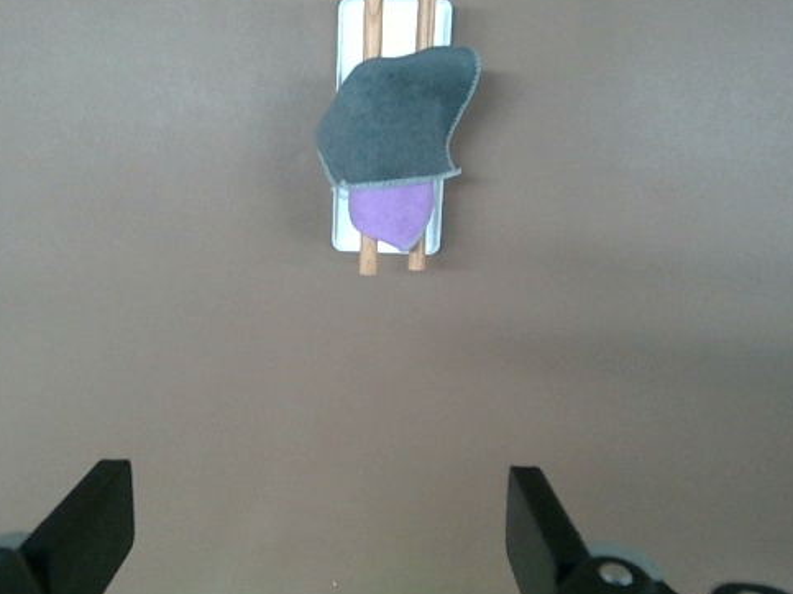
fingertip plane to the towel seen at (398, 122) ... 0.339 m
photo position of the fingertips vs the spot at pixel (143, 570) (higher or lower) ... higher
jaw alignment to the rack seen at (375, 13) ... right: 0.020 m; up: 0.217 m
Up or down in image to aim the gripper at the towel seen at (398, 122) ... up
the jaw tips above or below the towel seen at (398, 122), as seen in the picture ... below
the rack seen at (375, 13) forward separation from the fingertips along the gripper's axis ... 0.332 m
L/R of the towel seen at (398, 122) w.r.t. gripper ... right
